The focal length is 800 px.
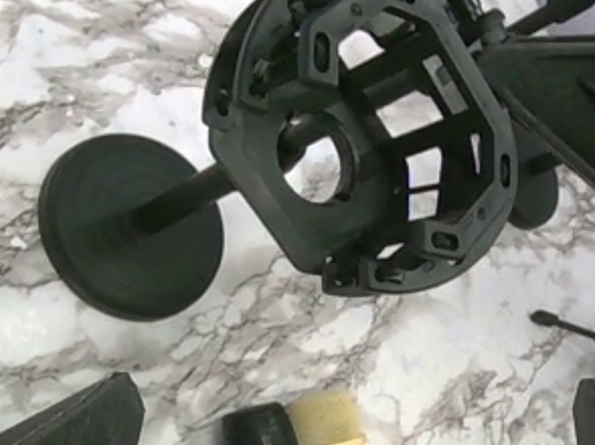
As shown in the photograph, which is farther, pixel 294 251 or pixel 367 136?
pixel 367 136

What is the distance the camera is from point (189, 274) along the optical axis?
0.48 m

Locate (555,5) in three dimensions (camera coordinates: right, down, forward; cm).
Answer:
(21.3, -17.9, 65.1)

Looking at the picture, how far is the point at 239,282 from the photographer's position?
51.3 centimetres

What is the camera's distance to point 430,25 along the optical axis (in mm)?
240

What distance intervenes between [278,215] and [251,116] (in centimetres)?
3.2

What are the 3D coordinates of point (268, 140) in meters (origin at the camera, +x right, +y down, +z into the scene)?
(-0.009, -0.025, 0.254)

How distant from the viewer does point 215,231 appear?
50.0cm

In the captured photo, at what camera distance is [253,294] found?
1.696 ft

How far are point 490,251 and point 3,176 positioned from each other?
41.5cm

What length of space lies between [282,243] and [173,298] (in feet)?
0.72

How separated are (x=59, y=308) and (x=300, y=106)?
23.4 centimetres

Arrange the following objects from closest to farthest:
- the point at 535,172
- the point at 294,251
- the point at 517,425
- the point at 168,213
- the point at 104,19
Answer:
the point at 294,251
the point at 168,213
the point at 104,19
the point at 517,425
the point at 535,172

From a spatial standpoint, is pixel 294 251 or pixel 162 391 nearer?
pixel 294 251

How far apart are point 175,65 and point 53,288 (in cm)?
17.4

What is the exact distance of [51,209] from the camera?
44.0cm

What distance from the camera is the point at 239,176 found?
0.25m

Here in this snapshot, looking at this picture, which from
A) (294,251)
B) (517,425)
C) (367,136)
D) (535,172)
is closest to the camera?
(294,251)

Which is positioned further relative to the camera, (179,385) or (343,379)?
(343,379)

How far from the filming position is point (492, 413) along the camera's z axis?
2.067 ft

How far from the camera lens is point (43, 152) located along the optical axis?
0.46 meters

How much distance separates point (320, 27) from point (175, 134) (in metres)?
0.30

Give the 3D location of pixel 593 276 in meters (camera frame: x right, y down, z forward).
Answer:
(0.308, 0.055, 0.794)
